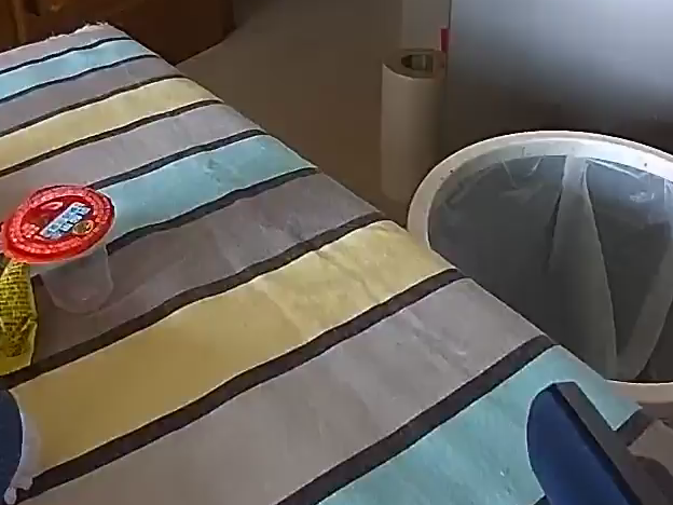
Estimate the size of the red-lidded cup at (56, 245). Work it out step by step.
Physical span ≈ 5.0 cm
Edge pixels: (56, 304), (58, 185)
Apparent span = √((58 − 56)² + (304 − 185)²) = 119 px
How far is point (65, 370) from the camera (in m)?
0.241
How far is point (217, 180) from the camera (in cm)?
34.1
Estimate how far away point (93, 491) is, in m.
0.196
